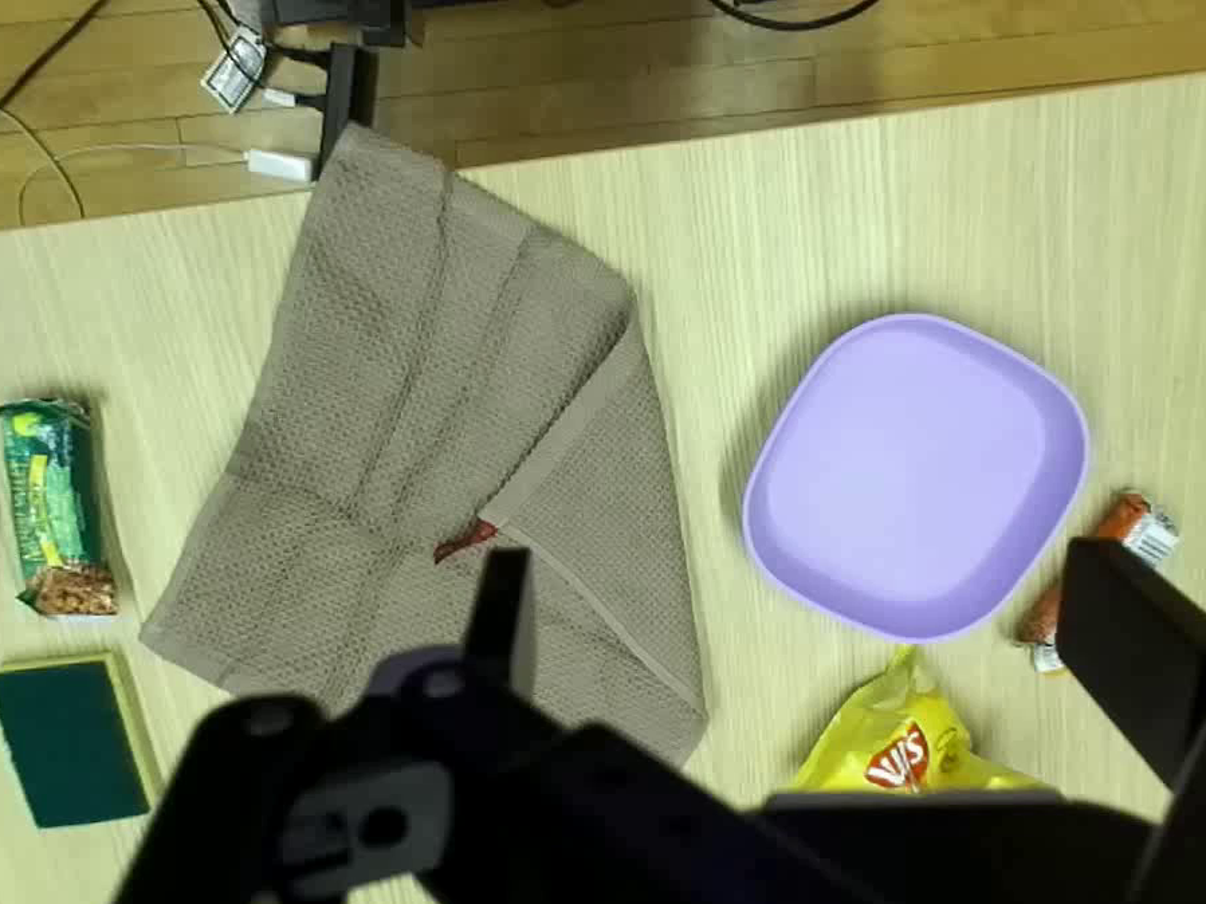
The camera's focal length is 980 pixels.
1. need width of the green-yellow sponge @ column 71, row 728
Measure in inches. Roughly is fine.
3 inches.
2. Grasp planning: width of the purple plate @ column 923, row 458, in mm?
178 millimetres.
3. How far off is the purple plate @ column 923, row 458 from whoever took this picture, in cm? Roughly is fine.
59 centimetres.
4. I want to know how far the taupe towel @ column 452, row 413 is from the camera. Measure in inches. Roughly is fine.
22 inches.
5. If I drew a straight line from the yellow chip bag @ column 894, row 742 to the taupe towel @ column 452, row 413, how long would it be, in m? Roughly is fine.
0.33 metres.
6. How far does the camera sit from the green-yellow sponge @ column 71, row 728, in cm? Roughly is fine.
60 centimetres.
